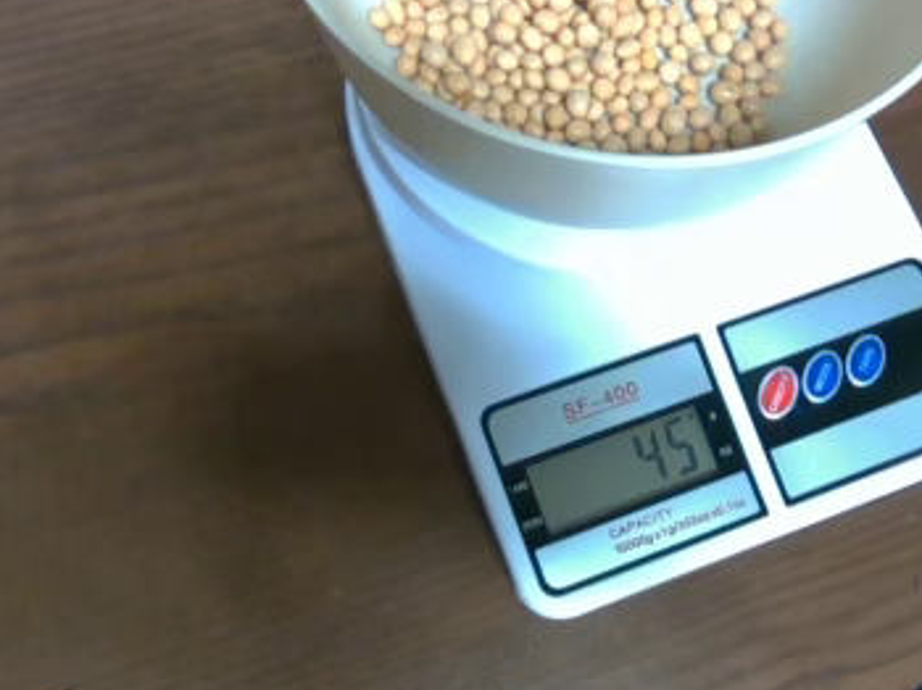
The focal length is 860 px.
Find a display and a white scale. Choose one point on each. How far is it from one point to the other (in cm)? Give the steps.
Display: pixel (646, 459), depth: about 24.0 cm
White scale: pixel (709, 375), depth: about 24.4 cm
Gap in the image plane: about 3.1 cm
Depth gap = 24.4 - 24.0 = 0.4 cm
Straight-line distance = sqrt(gap in the image plane^2 + depth gap^2) = sqrt(3.1^2 + 0.4^2) = 3.1 cm
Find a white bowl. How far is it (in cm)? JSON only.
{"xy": [875, 32], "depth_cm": 21.4}
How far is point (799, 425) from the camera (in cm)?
24.5
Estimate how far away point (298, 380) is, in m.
0.26
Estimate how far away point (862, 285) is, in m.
0.25
